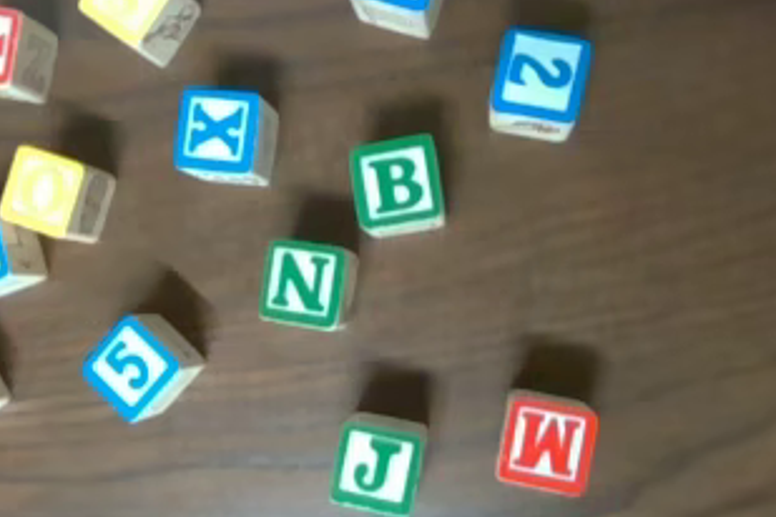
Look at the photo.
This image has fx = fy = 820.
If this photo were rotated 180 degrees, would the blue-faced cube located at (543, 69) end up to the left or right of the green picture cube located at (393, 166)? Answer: left
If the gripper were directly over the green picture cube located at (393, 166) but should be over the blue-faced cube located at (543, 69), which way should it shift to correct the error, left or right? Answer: right
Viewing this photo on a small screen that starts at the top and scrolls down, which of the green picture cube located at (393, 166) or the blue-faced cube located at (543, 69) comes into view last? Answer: the green picture cube
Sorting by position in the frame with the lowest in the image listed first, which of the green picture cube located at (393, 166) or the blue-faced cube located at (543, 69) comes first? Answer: the green picture cube
